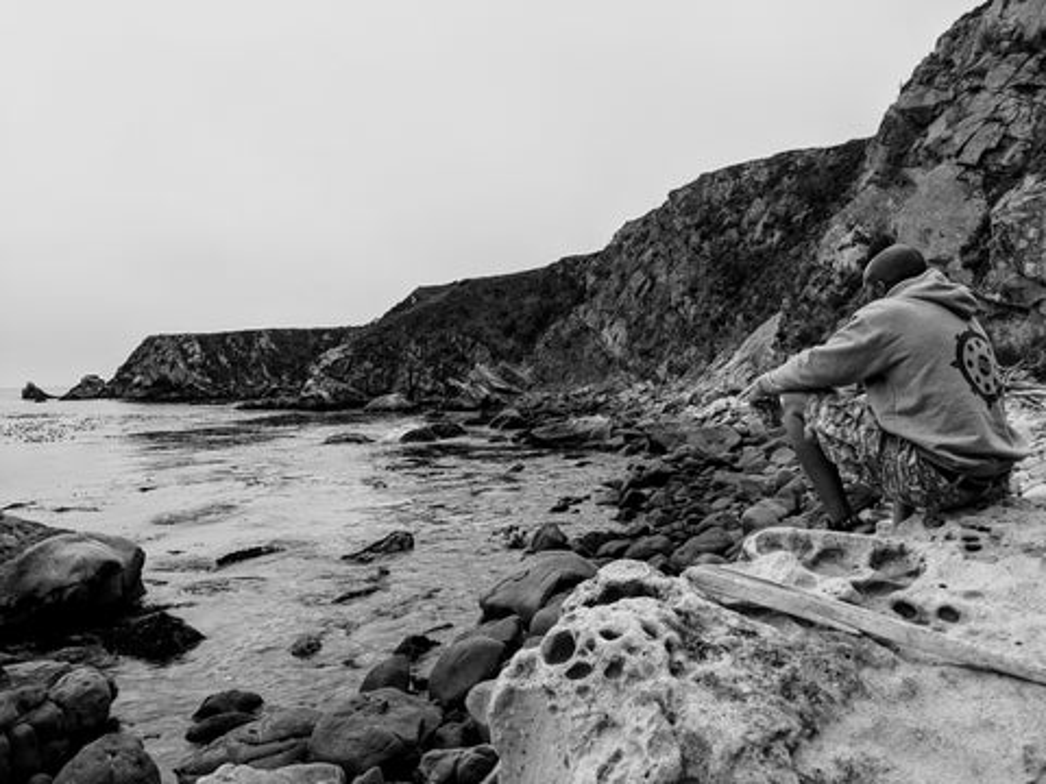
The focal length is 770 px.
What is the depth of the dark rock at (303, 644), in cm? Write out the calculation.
Edges: (290, 647), (322, 646)
Physical size: about 32.6 cm
Size in pixels = sqrt((322 - 290)^2 + (647 - 646)^2) = 32 px
Distance = focal length * physical size / size in pixels = 770 * 32.6 / 32 = 784.4 cm
